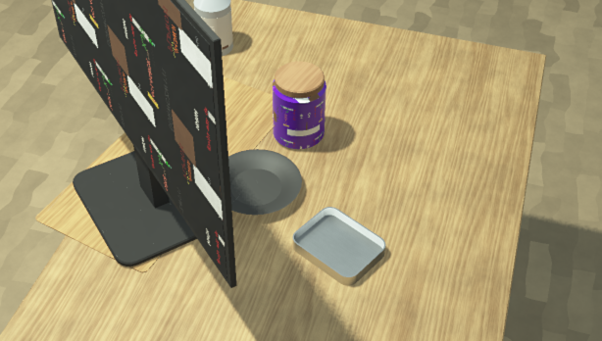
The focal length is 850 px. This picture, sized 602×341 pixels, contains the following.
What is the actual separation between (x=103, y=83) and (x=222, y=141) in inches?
17.50

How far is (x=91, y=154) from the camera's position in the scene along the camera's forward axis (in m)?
2.315

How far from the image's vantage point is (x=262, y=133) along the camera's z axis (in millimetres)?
1445

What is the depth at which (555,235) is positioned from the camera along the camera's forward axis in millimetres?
2132

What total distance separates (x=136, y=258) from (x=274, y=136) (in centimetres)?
33.9

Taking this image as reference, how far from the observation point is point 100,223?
1.283 m

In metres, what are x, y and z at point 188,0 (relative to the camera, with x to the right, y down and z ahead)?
(-0.381, -0.577, 2.849)

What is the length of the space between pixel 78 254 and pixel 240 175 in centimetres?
28.3

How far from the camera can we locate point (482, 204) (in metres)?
1.338

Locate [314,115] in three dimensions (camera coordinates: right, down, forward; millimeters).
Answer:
(21, -90, 1369)

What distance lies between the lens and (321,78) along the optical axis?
1.353m

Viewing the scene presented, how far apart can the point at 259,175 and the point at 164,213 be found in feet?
0.553

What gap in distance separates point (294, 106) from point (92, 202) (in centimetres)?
35.1

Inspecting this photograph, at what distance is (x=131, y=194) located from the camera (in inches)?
52.23

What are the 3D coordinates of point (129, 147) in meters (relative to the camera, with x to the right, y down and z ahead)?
(-0.288, -0.039, 1.416)

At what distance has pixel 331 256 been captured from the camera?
125.6cm

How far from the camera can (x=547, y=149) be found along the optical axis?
7.722 ft
